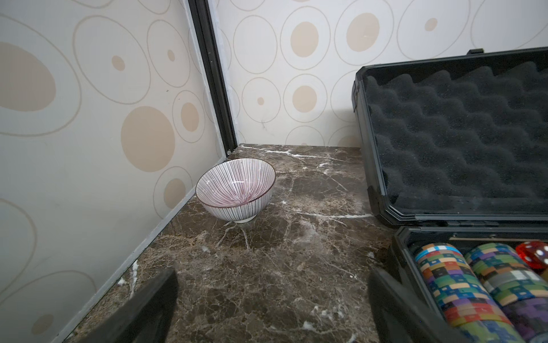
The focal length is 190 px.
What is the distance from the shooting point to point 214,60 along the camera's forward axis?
1.453 feet

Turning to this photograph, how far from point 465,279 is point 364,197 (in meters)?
0.161

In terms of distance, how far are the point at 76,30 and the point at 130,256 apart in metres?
0.300

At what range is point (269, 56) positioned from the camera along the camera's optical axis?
1.424ft

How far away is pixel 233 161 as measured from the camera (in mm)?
323

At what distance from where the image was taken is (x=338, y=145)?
49.2 cm

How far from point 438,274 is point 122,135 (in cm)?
40.9

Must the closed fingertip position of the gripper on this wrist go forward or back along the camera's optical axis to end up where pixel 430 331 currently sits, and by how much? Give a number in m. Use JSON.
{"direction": "back", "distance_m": 0.035}

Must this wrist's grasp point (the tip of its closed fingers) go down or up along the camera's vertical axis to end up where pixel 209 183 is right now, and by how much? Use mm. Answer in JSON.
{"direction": "up", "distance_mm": 33}

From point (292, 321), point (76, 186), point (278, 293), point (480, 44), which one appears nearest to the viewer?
point (292, 321)

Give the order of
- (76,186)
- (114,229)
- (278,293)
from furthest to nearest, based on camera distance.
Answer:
(114,229)
(76,186)
(278,293)

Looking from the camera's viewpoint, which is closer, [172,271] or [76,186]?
[172,271]

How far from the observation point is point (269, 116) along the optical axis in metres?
0.506

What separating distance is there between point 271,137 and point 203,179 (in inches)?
11.11

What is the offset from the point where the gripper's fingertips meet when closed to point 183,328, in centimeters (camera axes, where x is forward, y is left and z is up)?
(9.0, 8.6, -9.2)

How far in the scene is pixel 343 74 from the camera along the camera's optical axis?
0.414 meters

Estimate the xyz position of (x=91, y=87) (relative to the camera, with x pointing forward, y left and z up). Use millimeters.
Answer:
(248, 234, 102)

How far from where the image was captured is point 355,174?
357 mm

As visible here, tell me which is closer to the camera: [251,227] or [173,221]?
[251,227]

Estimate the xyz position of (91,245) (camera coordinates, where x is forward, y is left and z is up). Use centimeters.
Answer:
(25.9, 24.5, -9.4)

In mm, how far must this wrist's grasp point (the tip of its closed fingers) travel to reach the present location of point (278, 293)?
128

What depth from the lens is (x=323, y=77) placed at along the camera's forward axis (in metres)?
0.428

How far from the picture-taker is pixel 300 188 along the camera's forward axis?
338 mm

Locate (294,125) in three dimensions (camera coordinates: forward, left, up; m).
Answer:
(0.499, -0.058, 0.111)

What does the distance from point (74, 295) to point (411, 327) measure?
36.3 cm

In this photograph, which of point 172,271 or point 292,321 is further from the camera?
point 292,321

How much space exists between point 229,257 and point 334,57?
40.8 cm
